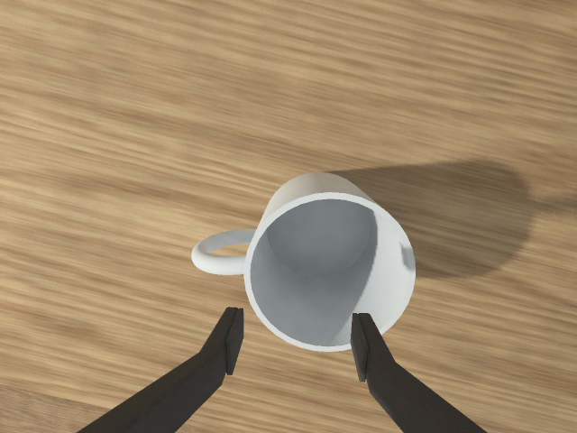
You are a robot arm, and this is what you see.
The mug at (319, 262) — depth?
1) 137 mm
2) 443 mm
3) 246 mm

3) 246 mm

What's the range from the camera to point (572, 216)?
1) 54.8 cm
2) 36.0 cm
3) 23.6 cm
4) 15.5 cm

3) 23.6 cm

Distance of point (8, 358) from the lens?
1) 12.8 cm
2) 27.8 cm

2) 27.8 cm

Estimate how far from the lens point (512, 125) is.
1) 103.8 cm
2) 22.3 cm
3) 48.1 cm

2) 22.3 cm

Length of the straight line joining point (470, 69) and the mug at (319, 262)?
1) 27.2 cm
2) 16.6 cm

2) 16.6 cm

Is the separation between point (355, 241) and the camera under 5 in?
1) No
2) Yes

1) No

